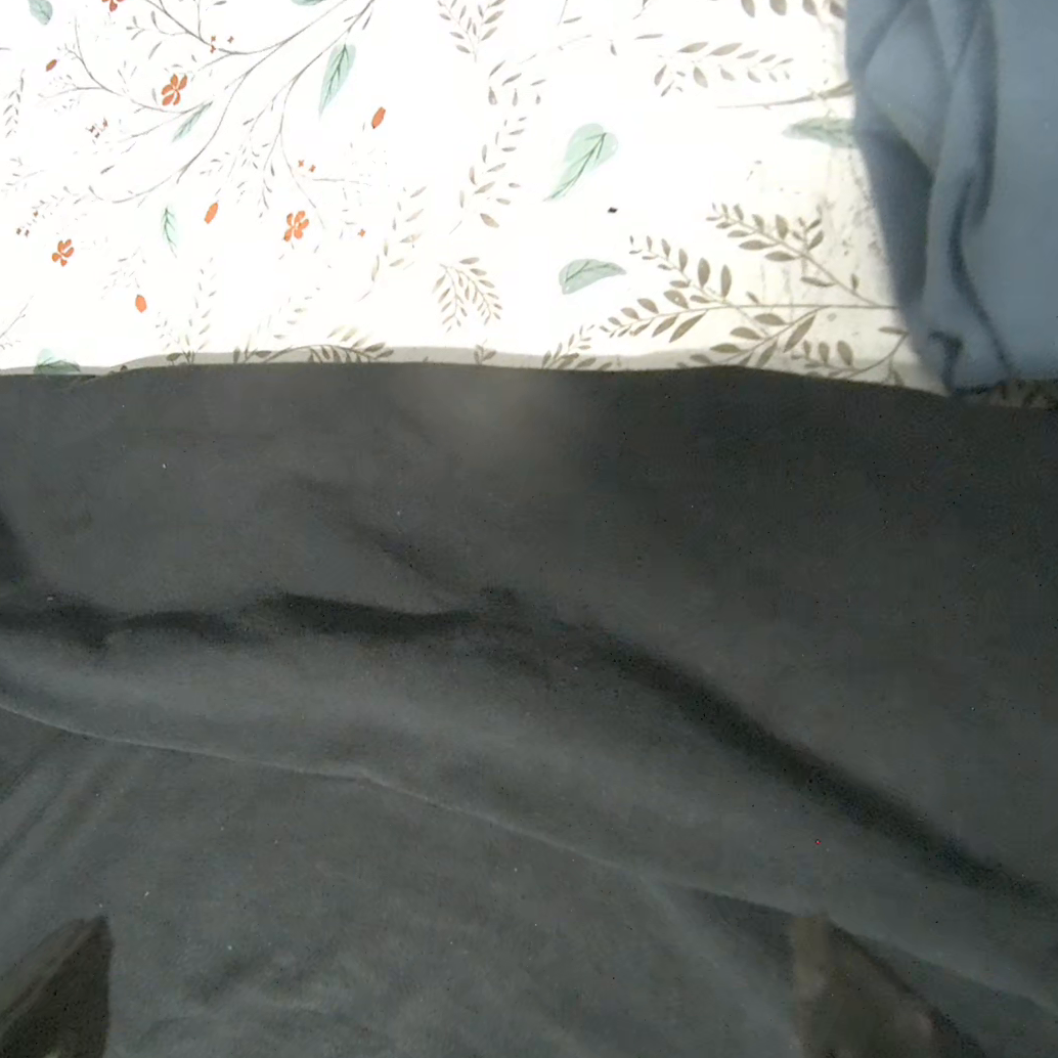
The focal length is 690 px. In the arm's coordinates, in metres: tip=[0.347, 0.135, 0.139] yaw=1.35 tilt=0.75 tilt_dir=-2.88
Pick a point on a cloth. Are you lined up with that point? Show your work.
Cloth: at (373, 677)
Going straight down, the gripper lands at: (596, 825)
Gap right in the picture ≈ -0.068 m
Gap up in the picture ≈ 0.040 m
Picture right, in the arm's axes = (cos(yaw), sin(yaw)) = (cos(1.35), sin(1.35)) = (0.219, 0.976)
Picture up, in the arm's axes = (-sin(yaw), cos(yaw)) = (-0.976, 0.219)
Move = gap right × picture right + gap up × picture up = -0.068 × (0.219, 0.976) + 0.040 × (-0.976, 0.219) = (-0.054, -0.058) m
New position = tip + move = (0.347, 0.135) + (-0.054, -0.058) = (0.293, 0.077) m
Distance to move = √((-0.054)² + (-0.058)²) = 0.079 m
Lined up (within 0.02 m)? 0.079 ≥ 0.02, so no
